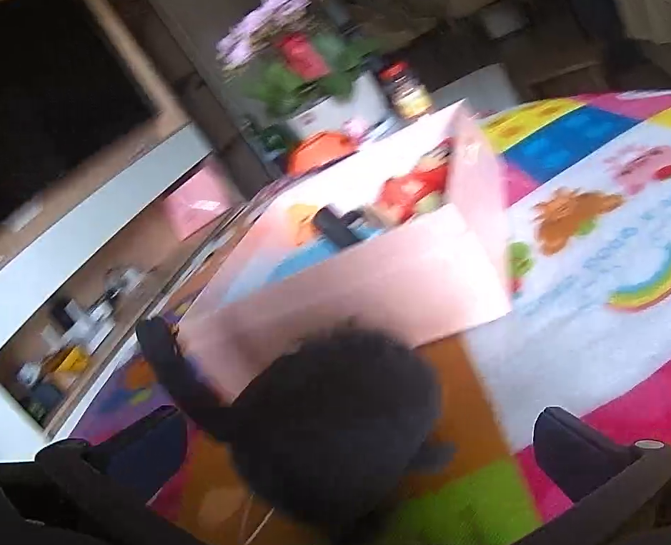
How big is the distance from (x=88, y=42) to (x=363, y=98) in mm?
1817

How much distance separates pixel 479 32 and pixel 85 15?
319.9 cm

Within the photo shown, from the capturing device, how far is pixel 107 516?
0.216 ft

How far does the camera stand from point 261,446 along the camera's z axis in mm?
197

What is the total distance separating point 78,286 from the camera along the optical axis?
7.096 feet

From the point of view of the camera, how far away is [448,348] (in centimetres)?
26.5

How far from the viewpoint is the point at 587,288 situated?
23.3 cm

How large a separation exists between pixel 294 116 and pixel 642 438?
1356mm

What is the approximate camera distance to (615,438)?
161 mm

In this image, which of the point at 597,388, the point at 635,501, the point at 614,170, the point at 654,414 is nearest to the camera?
the point at 635,501

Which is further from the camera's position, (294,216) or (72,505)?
(294,216)

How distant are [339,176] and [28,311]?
66.19 inches

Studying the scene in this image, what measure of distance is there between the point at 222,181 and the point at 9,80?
1212mm

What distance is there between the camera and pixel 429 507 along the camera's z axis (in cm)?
18.8

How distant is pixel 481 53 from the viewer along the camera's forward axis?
3933 millimetres

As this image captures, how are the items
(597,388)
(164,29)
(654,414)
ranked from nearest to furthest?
(654,414)
(597,388)
(164,29)

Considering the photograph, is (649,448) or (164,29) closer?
(649,448)

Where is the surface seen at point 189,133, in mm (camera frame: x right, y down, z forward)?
(-769, -729, 2663)

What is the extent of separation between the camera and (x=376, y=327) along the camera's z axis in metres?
0.278

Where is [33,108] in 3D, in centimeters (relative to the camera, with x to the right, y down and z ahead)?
(-133.3, -72.4, 200.9)

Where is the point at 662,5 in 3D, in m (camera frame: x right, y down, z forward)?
(0.820, -0.687, 1.044)

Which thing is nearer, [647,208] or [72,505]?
[72,505]

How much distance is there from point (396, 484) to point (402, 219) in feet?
0.662
